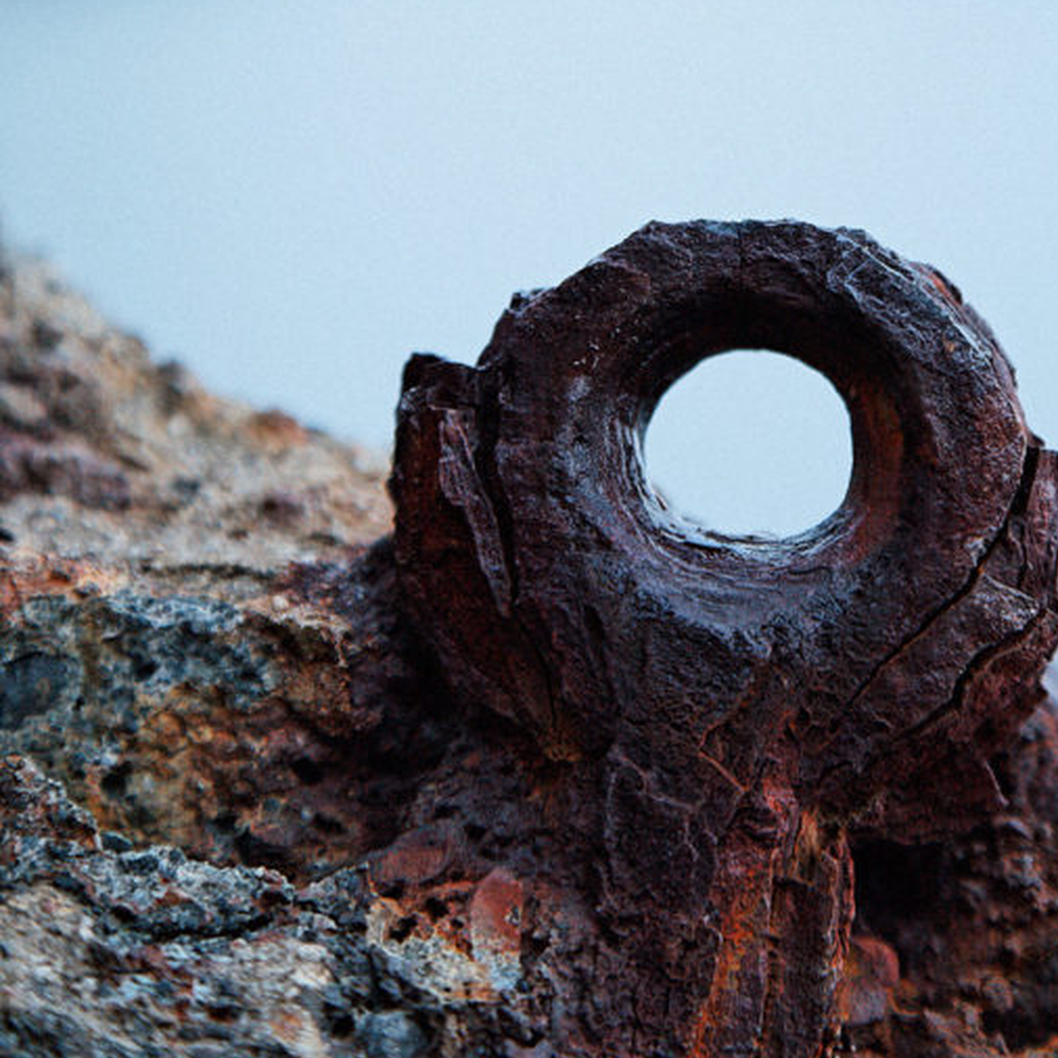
Tell me the width of the rusty metal ring in the real world. Report lengths in cm. Tell me briefly.
Answer: Something like 8.0 centimetres.
Tell me how far into the scene the rusty metal ring sits, measured from the camera. Report lengths in cm. Answer in a sentence.
Answer: The depth is 35.5 centimetres.
